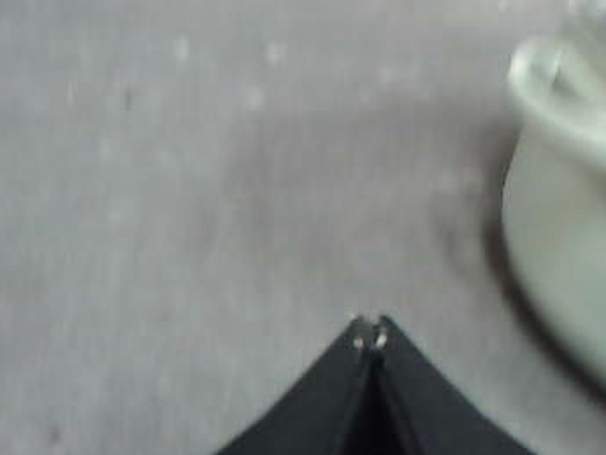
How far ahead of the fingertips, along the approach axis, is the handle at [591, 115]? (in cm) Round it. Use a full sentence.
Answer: The gripper's remaining advance to be level with the handle at [591, 115] is 17 centimetres.
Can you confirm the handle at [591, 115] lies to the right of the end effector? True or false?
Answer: True.
